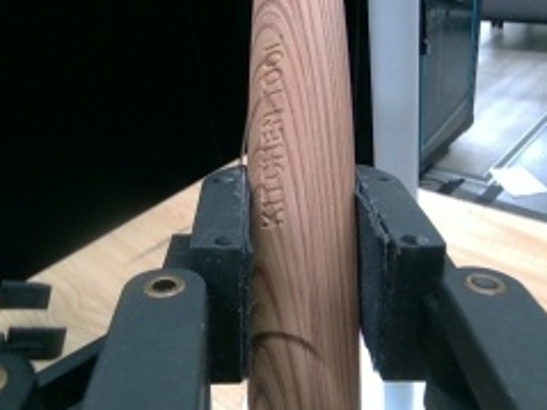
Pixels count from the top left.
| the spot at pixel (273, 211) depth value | 0.092 metres |
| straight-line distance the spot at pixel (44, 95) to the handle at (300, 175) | 1.167 metres |
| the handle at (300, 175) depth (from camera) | 0.093 metres |
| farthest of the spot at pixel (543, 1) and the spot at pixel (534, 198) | the spot at pixel (543, 1) |
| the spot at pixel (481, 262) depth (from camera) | 0.458 metres |
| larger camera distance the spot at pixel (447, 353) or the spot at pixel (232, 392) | the spot at pixel (232, 392) |
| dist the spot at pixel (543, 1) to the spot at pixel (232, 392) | 3.197 metres |
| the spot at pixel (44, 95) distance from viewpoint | 1.108 metres |
